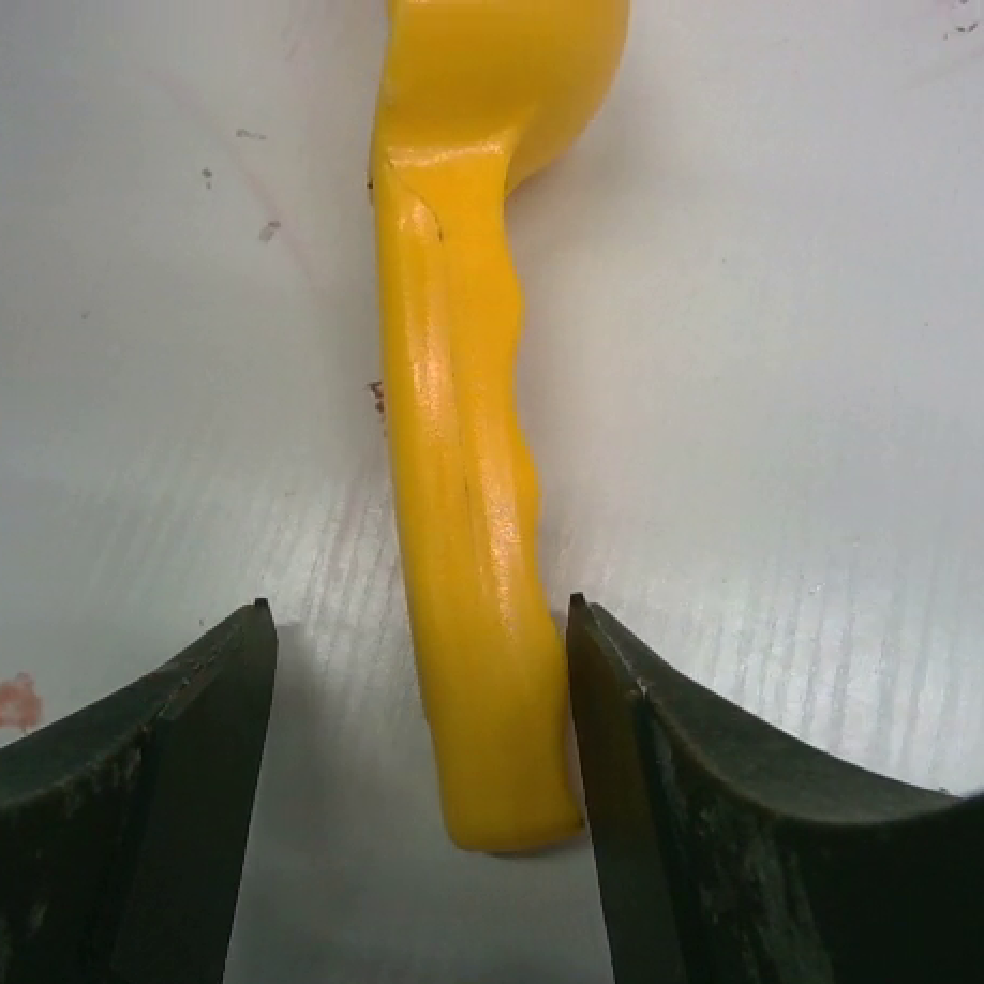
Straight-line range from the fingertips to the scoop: 9 cm.
